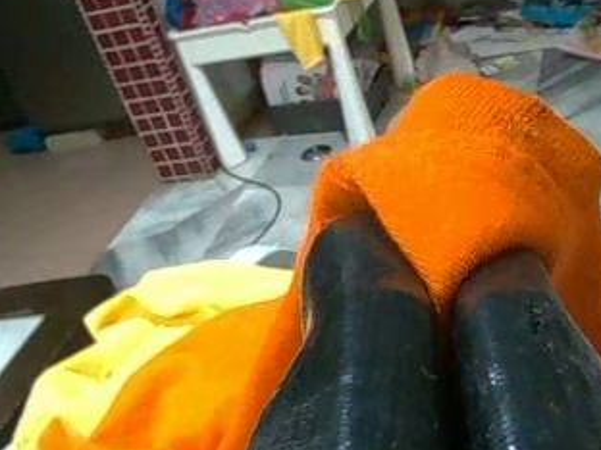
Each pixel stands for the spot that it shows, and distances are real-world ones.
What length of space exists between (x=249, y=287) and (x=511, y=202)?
38.7cm

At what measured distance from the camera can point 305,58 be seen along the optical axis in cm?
185.7

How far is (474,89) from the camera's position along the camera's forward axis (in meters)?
0.099

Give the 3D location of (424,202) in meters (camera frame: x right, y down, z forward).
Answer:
(0.013, -0.002, 0.081)

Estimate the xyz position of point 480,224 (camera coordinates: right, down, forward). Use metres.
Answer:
(0.018, 0.000, 0.078)

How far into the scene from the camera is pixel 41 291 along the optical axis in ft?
3.405

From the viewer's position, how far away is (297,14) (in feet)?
5.926

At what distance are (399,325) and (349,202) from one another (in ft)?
0.080

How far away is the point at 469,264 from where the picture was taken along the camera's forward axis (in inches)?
2.96

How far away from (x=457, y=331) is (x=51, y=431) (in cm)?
35.8

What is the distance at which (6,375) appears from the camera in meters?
0.907

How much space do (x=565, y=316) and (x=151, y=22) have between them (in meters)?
1.954

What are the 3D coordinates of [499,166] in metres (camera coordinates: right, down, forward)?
(0.022, -0.007, 0.086)

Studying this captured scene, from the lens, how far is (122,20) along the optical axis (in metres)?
1.914

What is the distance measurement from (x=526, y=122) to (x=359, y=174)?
26 millimetres

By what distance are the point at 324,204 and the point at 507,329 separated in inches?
1.35

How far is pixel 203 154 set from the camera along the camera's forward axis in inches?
81.40

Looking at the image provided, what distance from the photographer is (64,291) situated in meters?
1.017
